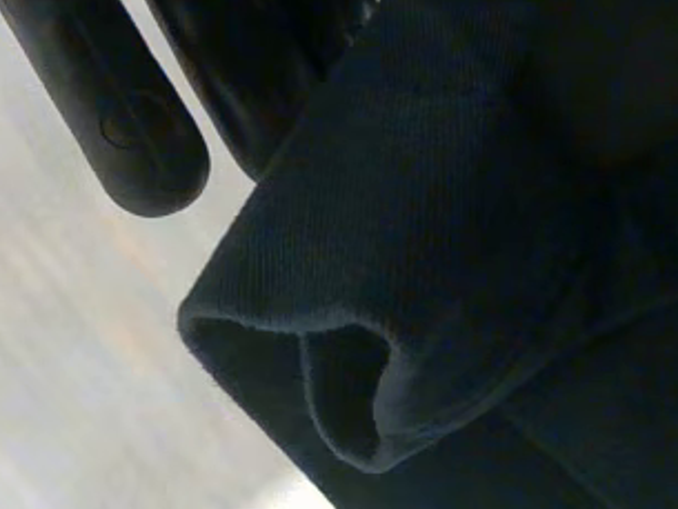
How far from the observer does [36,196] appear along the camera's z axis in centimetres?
52.5

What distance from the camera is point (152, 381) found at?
0.560 meters

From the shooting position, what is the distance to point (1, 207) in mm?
522

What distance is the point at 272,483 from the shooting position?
0.587 meters

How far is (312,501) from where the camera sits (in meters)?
0.553

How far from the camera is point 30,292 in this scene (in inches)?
21.06

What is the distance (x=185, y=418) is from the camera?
1.866 feet

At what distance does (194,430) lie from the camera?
0.571 meters

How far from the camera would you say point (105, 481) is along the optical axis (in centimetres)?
56.6
